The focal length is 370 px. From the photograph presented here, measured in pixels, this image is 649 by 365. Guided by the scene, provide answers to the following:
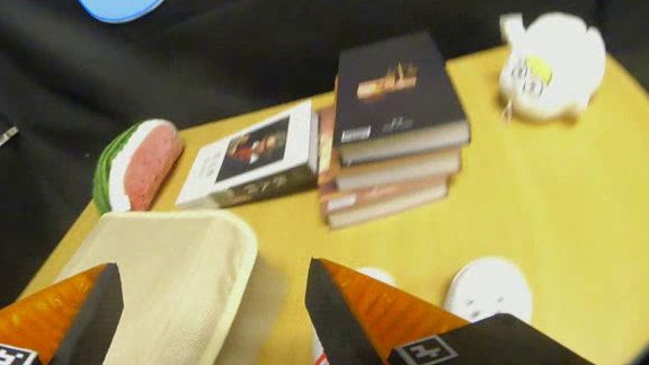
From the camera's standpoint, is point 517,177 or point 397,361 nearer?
point 397,361

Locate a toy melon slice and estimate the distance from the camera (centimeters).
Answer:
(140, 162), 65.9 centimeters

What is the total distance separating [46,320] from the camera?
0.271ft

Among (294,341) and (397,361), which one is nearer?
(397,361)

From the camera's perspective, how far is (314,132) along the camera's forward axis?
0.610 m

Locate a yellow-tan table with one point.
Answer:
[567,204]

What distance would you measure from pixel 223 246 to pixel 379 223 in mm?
245

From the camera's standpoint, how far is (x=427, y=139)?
445 mm

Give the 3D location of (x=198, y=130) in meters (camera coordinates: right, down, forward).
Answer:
(-0.320, -0.152, 0.898)

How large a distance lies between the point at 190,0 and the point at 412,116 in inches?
25.11

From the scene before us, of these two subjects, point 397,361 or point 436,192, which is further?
point 436,192

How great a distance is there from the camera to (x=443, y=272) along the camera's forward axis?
1.369 ft

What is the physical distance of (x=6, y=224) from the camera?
85.8cm

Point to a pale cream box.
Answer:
(172, 312)

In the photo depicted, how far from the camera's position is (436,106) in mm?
470

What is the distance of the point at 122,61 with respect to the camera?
0.840m

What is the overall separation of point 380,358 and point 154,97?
100.1 cm

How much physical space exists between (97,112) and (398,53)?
34.89 inches

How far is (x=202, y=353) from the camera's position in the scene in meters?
0.270

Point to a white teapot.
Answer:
(549,64)

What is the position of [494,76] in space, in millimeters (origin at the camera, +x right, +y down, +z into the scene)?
(362, -221, 676)

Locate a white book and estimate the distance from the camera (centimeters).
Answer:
(255,153), 61.5 centimeters
